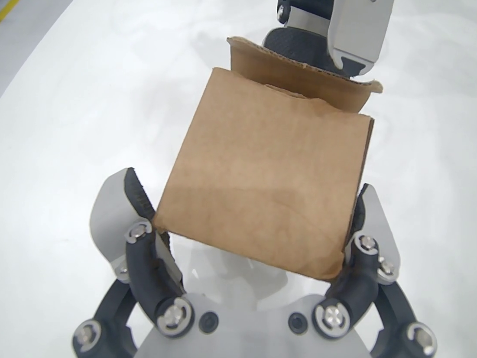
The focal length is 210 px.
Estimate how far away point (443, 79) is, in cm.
23.3
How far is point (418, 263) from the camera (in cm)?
16.5
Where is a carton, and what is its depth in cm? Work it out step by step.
Location: (265, 178)
Endpoints: (243, 255), (304, 64)
Apparent span = √((304 - 243)² + (255 - 64)²) = 201 px
Real span ≈ 8.7 cm
Distance from the camera = focal length · real span / apparent span = 210 · 8.7 / 201 = 9.1 cm
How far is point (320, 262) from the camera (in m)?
0.085
